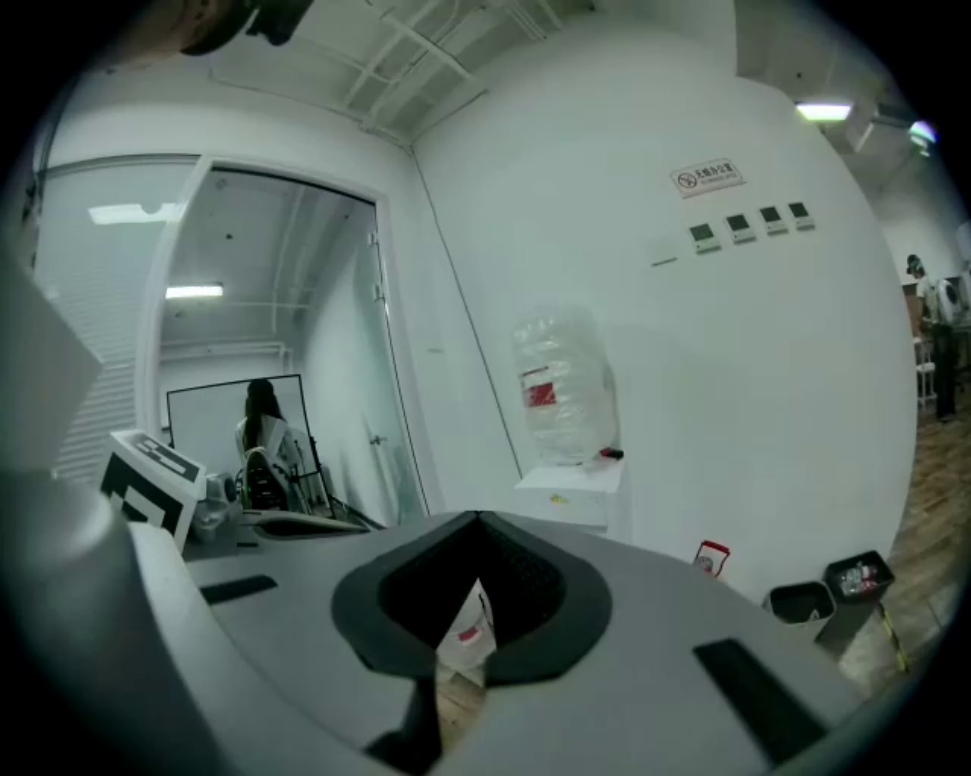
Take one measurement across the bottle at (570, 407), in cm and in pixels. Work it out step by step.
Real size ≈ 43.7 cm
Opposite edges: (552, 308), (582, 465)
Size in the image = sqrt((582 - 552)^2 + (465 - 308)^2) = 160 px
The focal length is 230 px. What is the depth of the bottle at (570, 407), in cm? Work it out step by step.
Depth = focal length * real size / size in the image = 230 * 43.7 / 160 = 62.8 cm
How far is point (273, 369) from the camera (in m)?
2.941
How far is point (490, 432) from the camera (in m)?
1.026
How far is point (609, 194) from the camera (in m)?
0.610
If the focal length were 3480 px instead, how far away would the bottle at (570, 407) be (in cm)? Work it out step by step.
Depth = focal length * real size / size in the image = 3480 * 43.7 / 160 = 950.5 cm
